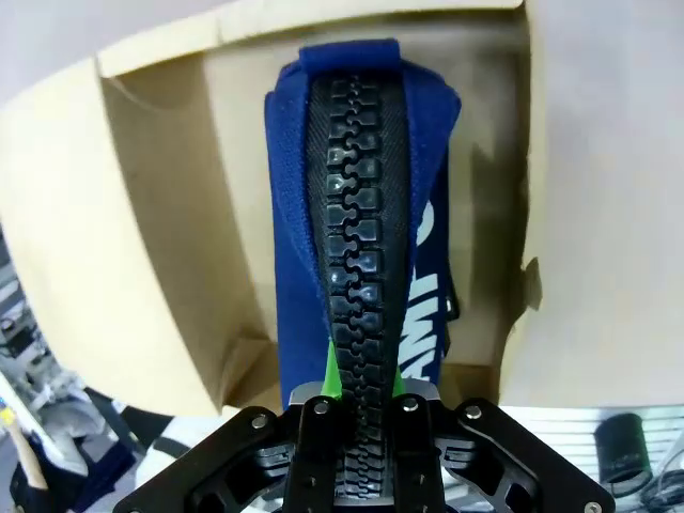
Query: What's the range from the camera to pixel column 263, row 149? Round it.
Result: The camera is 9 inches from pixel column 263, row 149.
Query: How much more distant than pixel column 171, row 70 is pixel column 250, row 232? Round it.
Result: I'd say 3 inches.
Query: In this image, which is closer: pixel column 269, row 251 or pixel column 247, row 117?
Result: Looks like pixel column 247, row 117.
